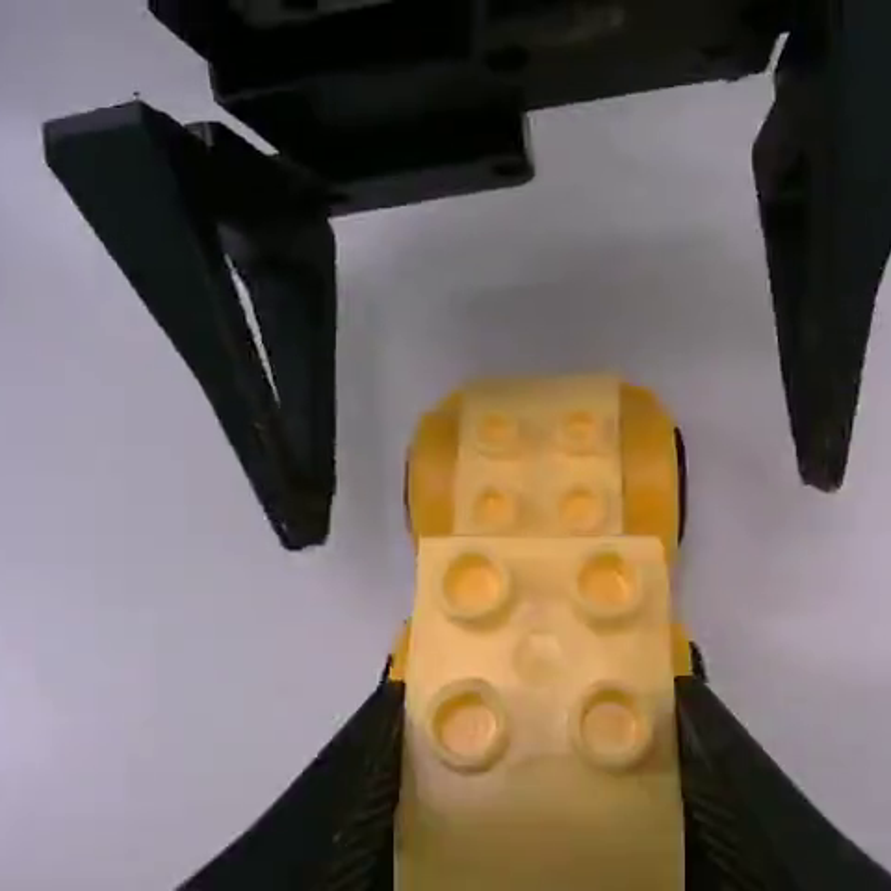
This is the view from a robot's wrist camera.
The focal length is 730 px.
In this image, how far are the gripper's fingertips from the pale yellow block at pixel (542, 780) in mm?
15

